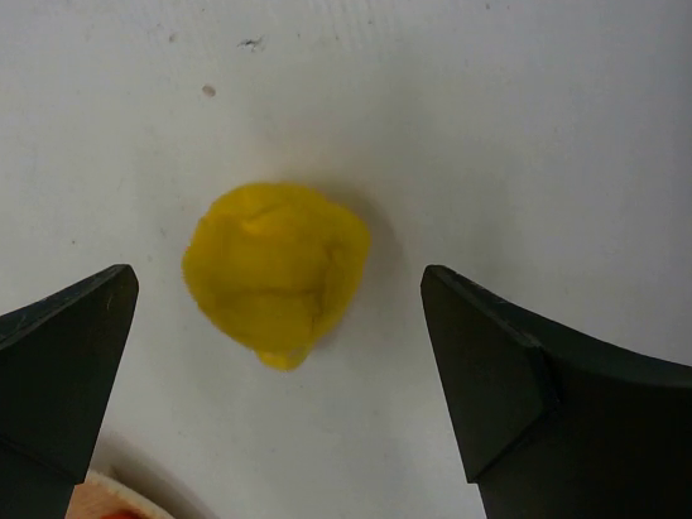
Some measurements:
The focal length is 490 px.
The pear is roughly 6.1 cm across.
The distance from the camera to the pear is 15.6 cm.
